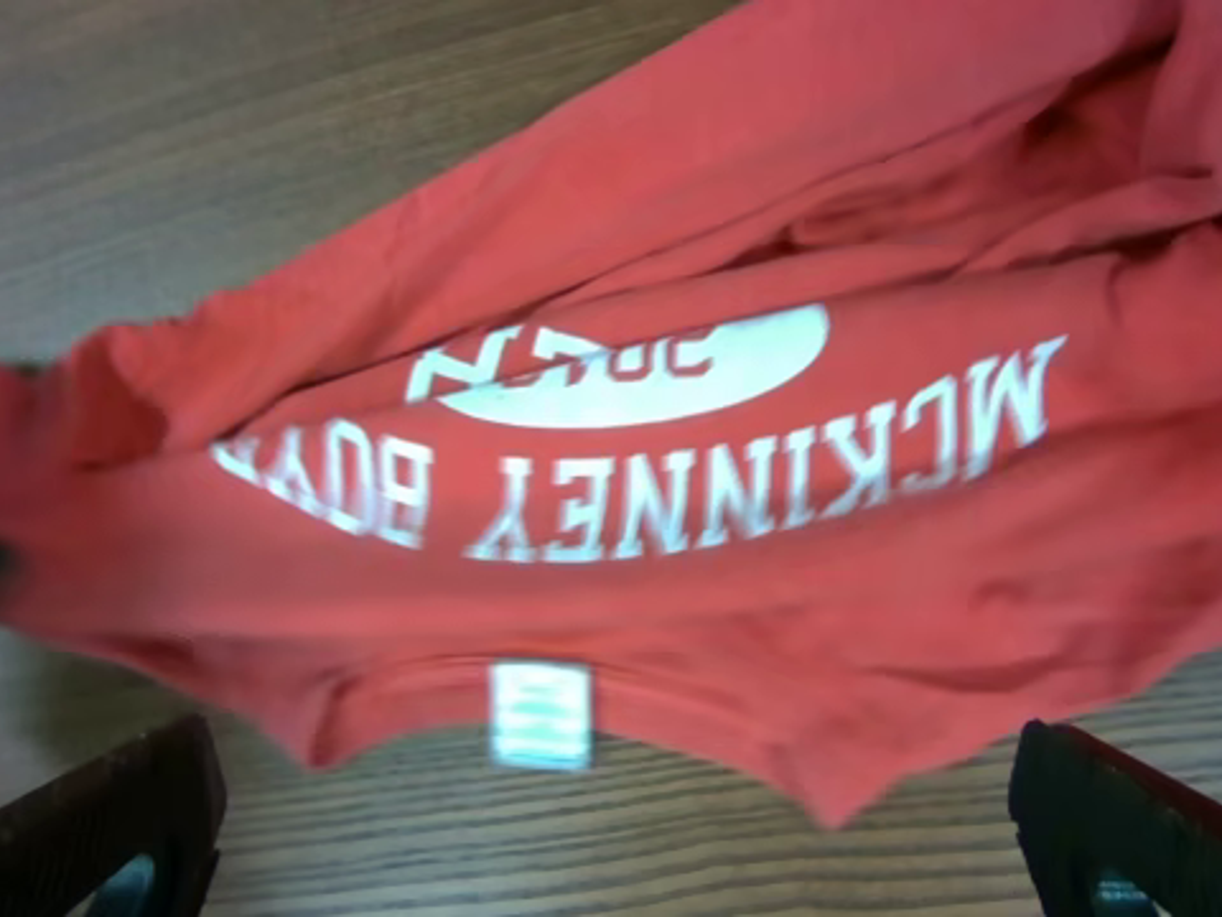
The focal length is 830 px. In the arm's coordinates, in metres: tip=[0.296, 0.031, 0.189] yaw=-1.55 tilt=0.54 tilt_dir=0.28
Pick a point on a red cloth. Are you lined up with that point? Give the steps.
Red cloth: at (1001, 431)
Where the gripper would land: (724, 609)
Offset right in the image ≈ 0.091 m
Offset up in the image ≈ 0.059 m
Image right, in the arm's axes = (cos(yaw), sin(yaw)) = (cos(-1.55), sin(-1.55)) = (0.021, -1.000)
Image up, in the arm's axes = (-sin(yaw), cos(yaw)) = (1.000, 0.021)
Move = offset right × image right + offset up × image up = 0.091 × (0.021, -1.000) + 0.059 × (1.000, 0.021) = (0.061, -0.090) m
New position = tip + move = (0.296, 0.031) + (0.061, -0.090) = (0.357, -0.059) m
Distance to move = √(0.061² + (-0.090)²) = 0.109 m
Lined up (within 0.02 m)? 0.109 ≥ 0.02, so no
